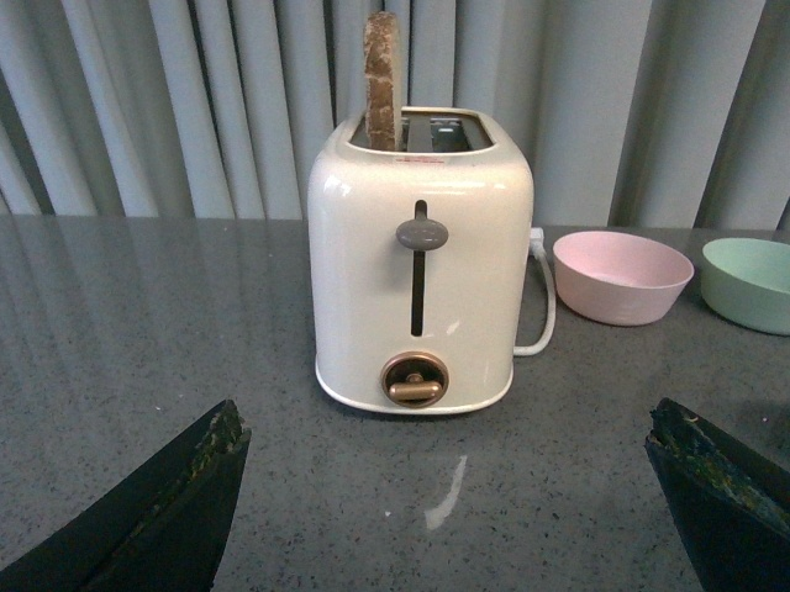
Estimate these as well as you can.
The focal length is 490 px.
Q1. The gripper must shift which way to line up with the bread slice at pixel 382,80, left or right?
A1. left

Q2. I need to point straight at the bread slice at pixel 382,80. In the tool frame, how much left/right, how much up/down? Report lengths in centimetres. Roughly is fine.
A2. 2 to the left, then 4 up

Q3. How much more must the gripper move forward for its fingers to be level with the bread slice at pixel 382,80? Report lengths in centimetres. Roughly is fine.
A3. 24

